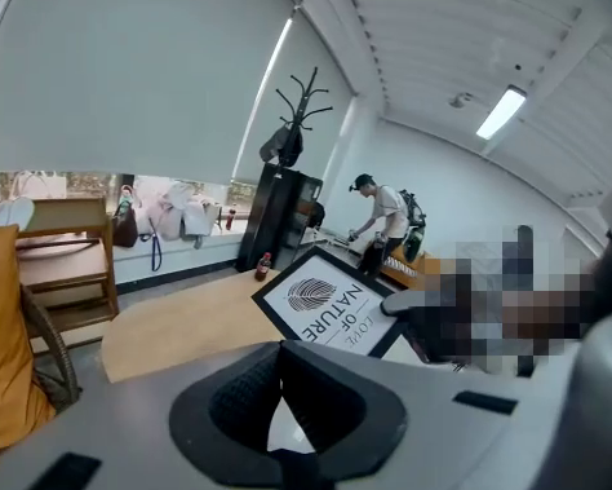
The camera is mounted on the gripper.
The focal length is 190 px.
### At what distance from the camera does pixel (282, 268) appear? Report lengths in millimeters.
It's roughly 1773 mm from the lens.

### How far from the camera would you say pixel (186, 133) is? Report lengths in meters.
It's roughly 1.041 m from the lens.

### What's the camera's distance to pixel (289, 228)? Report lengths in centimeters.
Roughly 157.7 cm from the viewpoint.

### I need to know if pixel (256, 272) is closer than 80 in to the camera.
Yes

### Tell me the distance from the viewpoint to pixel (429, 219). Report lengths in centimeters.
I'd estimate 335.2 cm.

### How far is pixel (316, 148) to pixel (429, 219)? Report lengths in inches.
Roughly 95.8 in.

